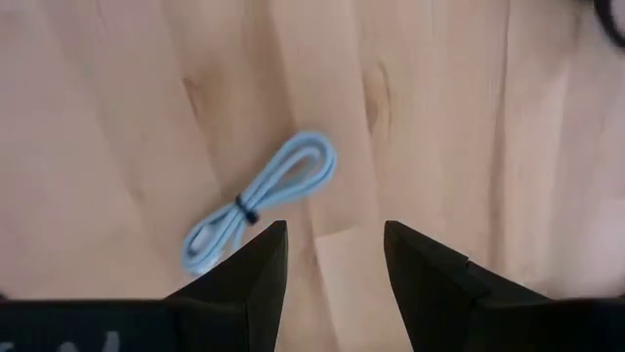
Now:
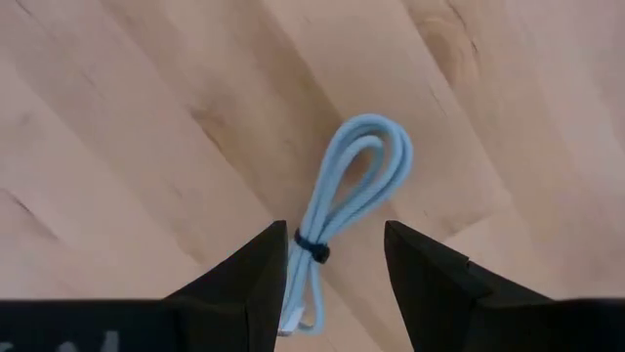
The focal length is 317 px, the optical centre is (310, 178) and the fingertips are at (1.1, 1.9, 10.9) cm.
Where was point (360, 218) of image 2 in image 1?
[283, 201]
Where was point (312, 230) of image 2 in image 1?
[250, 200]
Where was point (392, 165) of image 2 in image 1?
[320, 173]
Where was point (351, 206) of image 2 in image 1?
[283, 192]
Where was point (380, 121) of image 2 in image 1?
[323, 141]
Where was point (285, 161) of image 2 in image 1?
[244, 143]
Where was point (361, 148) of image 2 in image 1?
[305, 154]
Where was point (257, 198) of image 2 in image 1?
[210, 163]
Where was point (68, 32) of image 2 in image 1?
out of view
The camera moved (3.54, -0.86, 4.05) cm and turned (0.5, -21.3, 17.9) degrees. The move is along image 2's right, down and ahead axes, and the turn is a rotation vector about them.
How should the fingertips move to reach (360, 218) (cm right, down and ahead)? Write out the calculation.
Match in image 1: (283, 201)
Lens distortion: small
Corrected for the turn = (283, 201) rotated by (-0.5, 21.3, -17.9) degrees = (411, 193)
Disparity in x = 411 - 360 = 51 px
Pixels from centre = 411 - 310 = 101 px
Depth = (focal length · move right - pixels from centre · move ahead) / disparity = (317 · 3.54 - 101 · 4.05) / 51 = (1122.18 - 409.05) / 51 = 713.13 / 51 = 14.0 cm
Right of the camera = (x - centre x) · depth / focal length = (360 - 310) · 14.0 / 317 = 2.2 cm
Down from the camera = (y - centre y) · depth / focal length = (218 - 178) · 14.0 / 317 = 1.8 cm
Offset = (right, down, depth) - fingertips = (2.2, 1.8, 14.0) - (1.1, 1.9, 10.9) = (1.1, -0.1, 3.1) cm
If I closed now, would that point be between the fingertips? no
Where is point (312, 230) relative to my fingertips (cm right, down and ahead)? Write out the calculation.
Match in image 1: (250, 200)
Lens distortion: small
Corrected for the turn = (250, 200) rotated by (-0.5, 21.3, -17.9) degrees = (378, 202)
Disparity in x = 378 - 312 = 66 px
Pixels from centre = 378 - 310 = 68 px
Depth = (focal length · move right - pixels from centre · move ahead) / disparity = (317 · 3.54 - 68 · 4.05) / 66 = (1122.18 - 275.4) / 66 = 846.78 / 66 = 12.8 cm
Right of the camera = (x - centre x) · depth / focal length = (312 - 310) · 12.8 / 317 = 0.1 cm
Down from the camera = (y - centre y) · depth / focal length = (230 - 178) · 12.8 / 317 = 2.1 cm
Offset = (right, down, depth) - fingertips = (0.1, 2.1, 12.8) - (1.1, 1.9, 10.9) = (-1.0, 0.2, 1.9) cm
If I closed now, would that point be between the fingertips? no
